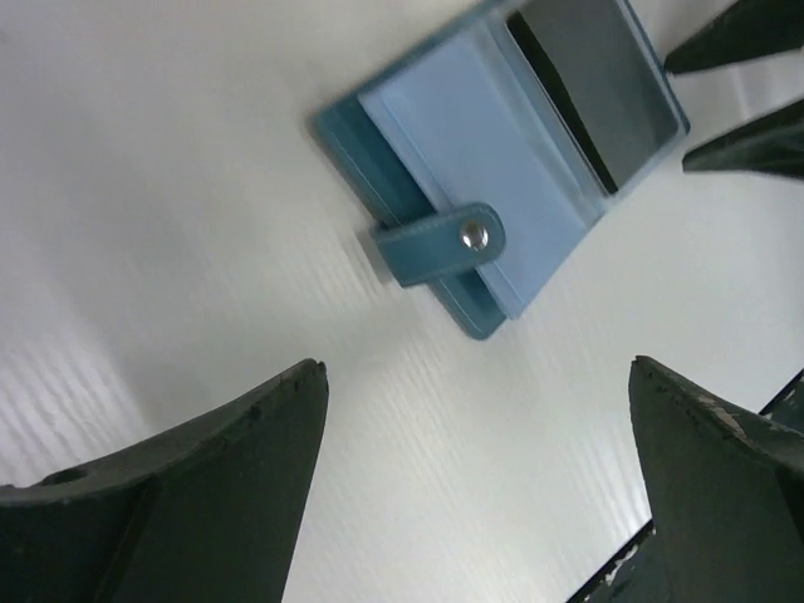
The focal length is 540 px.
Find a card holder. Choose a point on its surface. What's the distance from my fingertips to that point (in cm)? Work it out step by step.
Where the fingertips would meet: pixel (476, 371), depth ≈ 14.9 cm
Card holder: pixel (488, 162), depth ≈ 21.2 cm
Forward = object depth - fingertip depth = 21.2 - 14.9 = 6.3 cm
Right of the fingertips ≈ 0.4 cm
Down from the fingertips ≈ -7.3 cm
Total distance = √(forward² + right² + down²) = √(6.3² + 0.4² + (-7.3)²) = 9.7 cm
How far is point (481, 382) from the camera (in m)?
0.225
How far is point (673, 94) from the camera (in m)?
0.254
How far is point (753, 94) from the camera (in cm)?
30.9
